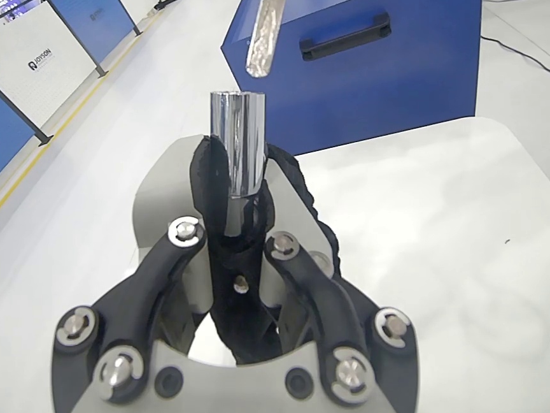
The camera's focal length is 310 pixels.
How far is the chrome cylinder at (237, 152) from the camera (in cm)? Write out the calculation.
Physical size: about 3.9 cm
Opposite edges: (237, 91), (238, 198)
Size in the image = sqrt((238 - 237)^2 + (198 - 91)^2) = 107 px
Distance = focal length * physical size / size in the image = 310 * 3.9 / 107 = 11.3 cm
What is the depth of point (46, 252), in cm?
177.5
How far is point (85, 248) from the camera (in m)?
1.639
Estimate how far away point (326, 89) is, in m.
0.549
